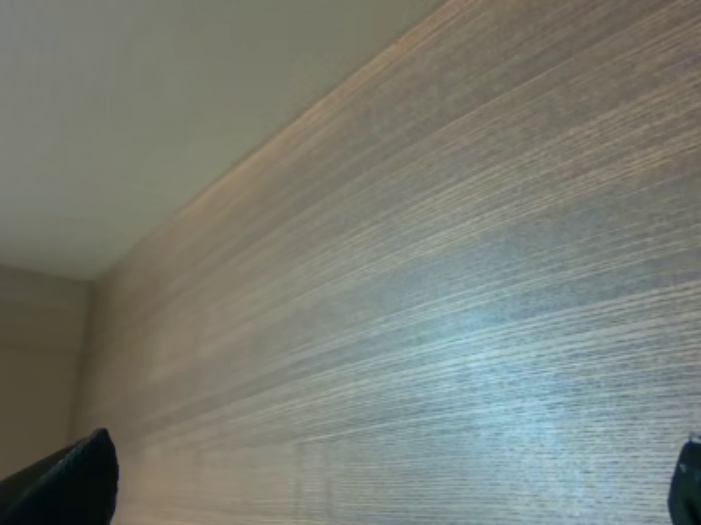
Find the depth of pixel x=600, y=309. [meters] Digits only.
0.26

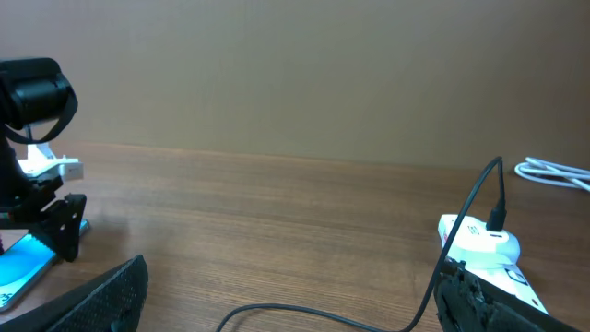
Find the depth of pixel x=344, y=310. [meters] Digits only.
0.30

